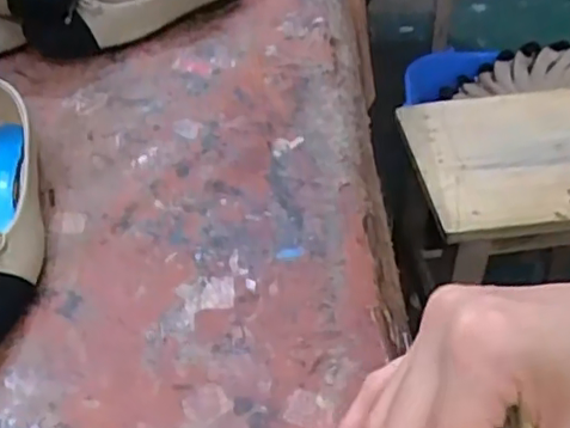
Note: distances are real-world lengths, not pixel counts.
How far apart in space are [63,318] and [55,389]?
54 millimetres

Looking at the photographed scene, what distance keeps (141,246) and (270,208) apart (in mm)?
100

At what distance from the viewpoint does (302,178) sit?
0.55 metres

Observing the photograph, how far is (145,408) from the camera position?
410 mm

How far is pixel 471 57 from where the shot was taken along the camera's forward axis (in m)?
1.48

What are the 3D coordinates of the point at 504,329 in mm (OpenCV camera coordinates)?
(63, 33, 199)

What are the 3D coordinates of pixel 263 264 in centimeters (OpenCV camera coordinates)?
(-1.5, 3.6, 48.6)

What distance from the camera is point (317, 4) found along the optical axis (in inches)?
28.57

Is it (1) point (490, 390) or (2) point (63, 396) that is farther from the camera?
(2) point (63, 396)

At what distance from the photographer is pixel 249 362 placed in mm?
430

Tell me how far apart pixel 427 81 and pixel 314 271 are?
966mm

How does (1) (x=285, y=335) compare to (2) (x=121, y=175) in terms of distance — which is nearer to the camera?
(1) (x=285, y=335)

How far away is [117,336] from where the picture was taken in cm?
44.5

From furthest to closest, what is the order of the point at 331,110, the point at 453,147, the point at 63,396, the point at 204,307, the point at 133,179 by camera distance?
the point at 453,147, the point at 331,110, the point at 133,179, the point at 204,307, the point at 63,396

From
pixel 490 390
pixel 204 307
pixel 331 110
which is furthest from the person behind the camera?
pixel 331 110

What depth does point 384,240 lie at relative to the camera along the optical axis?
536mm

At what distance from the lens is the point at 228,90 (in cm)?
63.4

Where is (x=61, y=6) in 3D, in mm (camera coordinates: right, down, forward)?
(-212, -197, 643)

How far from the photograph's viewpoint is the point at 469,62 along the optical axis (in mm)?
1462

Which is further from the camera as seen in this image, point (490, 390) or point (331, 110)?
point (331, 110)

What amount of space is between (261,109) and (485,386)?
1.440 ft

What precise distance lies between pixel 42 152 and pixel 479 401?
1.563 ft

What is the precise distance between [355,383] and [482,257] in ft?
1.39
